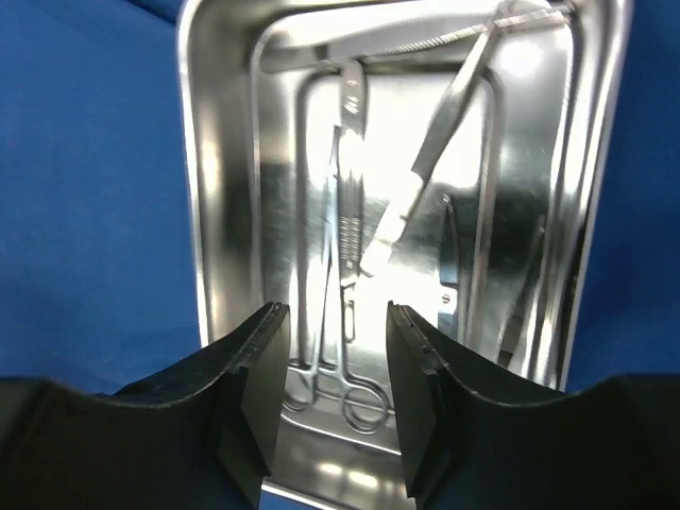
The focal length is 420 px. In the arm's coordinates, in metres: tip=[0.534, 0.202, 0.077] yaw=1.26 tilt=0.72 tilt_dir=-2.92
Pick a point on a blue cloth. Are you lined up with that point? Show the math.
Blue cloth: at (98, 300)
Where the gripper would land if lowered straight down: (382, 262)
Offset right in the picture ≈ -0.210 m
Offset up in the picture ≈ -0.054 m
Picture right, in the arm's axes = (cos(yaw), sin(yaw)) = (cos(1.26), sin(1.26)) = (0.306, 0.952)
Picture up, in the arm's axes = (-sin(yaw), cos(yaw)) = (-0.952, 0.306)
Move = offset right * picture right + offset up * picture up = -0.210 * (0.306, 0.952) + (-0.054) * (-0.952, 0.306) = (-0.013, -0.216) m
Goal = tip + move = (0.534, 0.202) + (-0.013, -0.216) = (0.521, -0.014) m
Distance to move = sqrt((-0.013)^2 + (-0.216)^2) = 0.216 m
Lined up (within 0.02 m)? 0.216 >= 0.02, so no
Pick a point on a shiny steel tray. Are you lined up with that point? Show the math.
Shiny steel tray: at (260, 82)
Where the gripper would land if lowered straight down: (382, 262)
Offset right in the picture ≈ -0.064 m
Offset up in the picture ≈ 0.085 m
Picture right, in the arm's axes = (cos(yaw), sin(yaw)) = (cos(1.26), sin(1.26)) = (0.306, 0.952)
Picture up, in the arm's axes = (-sin(yaw), cos(yaw)) = (-0.952, 0.306)
Move = offset right * picture right + offset up * picture up = -0.064 * (0.306, 0.952) + 0.085 * (-0.952, 0.306) = (-0.101, -0.035) m
Goal = tip + move = (0.534, 0.202) + (-0.101, -0.035) = (0.433, 0.167) m
Distance to move = sqrt((-0.101)^2 + (-0.035)^2) = 0.107 m
Lined up (within 0.02 m)? 0.107 >= 0.02, so no
